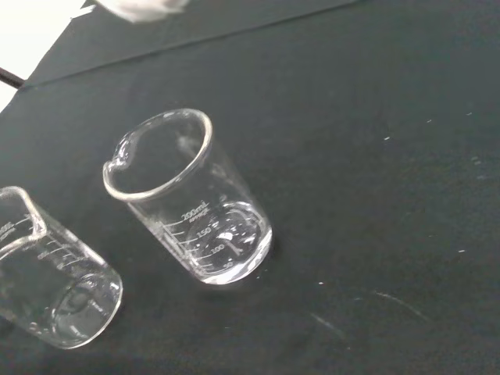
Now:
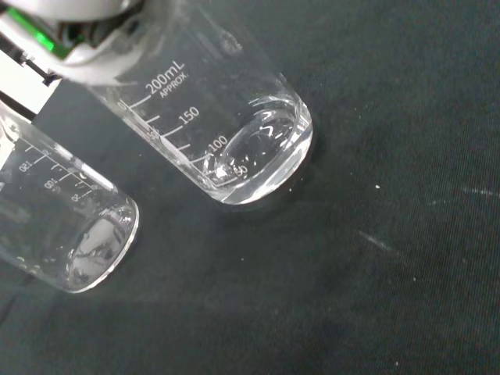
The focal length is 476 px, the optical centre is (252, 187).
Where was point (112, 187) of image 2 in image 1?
[103, 262]
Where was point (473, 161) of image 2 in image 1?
[378, 274]
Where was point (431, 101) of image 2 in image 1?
[351, 227]
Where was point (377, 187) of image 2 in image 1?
[321, 283]
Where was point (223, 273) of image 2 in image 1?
[210, 338]
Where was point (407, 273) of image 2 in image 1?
[344, 344]
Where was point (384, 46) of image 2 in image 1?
[317, 178]
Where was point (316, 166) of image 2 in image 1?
[275, 261]
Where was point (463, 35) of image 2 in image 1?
[369, 184]
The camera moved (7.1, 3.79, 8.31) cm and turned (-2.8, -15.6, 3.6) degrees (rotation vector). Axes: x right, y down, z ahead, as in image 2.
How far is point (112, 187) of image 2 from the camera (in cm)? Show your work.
In image 1: (103, 262)
Lens distortion: small
Corrected for the turn = (103, 262) rotated by (2.8, 15.6, -3.6) degrees = (242, 240)
Shift in x = 242 - 112 = 130 px
Pixels from centre = 242 - 252 = -10 px
Depth = (focal length · move right - pixels from centre · move ahead) / shift = (476 · 7.1 - (-10) · 8.31) / 130 = (3379.6 - (-83.1)) / 130 = 3462.7 / 130 = 26.6 cm
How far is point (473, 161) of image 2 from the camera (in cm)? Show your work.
In image 1: (378, 274)
Lens distortion: small
Corrected for the turn = (378, 274) rotated by (2.8, 15.6, -3.6) degrees = (535, 246)
Shift in y = 246 - 161 = 85 px
Pixels from centre = 246 - 187 = 59 px
Depth = (focal length · move down - pixels from centre · move ahead) / shift = (476 · 3.79 - 59 · 8.31) / 85 = (1804.04 - 490.29) / 85 = 1313.75 / 85 = 15.5 cm
